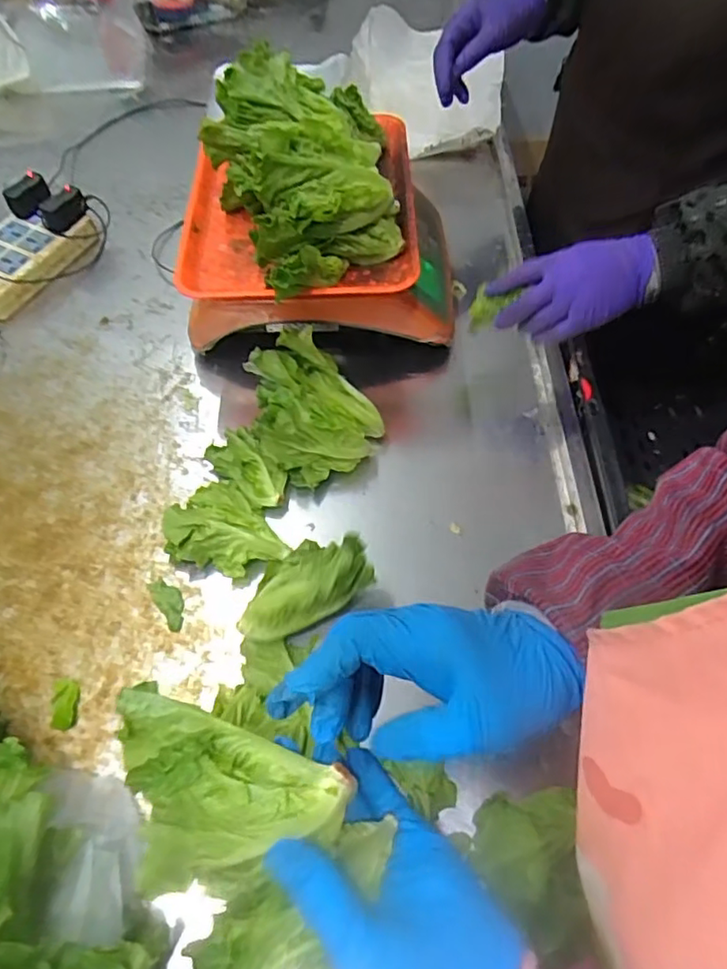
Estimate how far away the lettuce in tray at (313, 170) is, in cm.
57.8
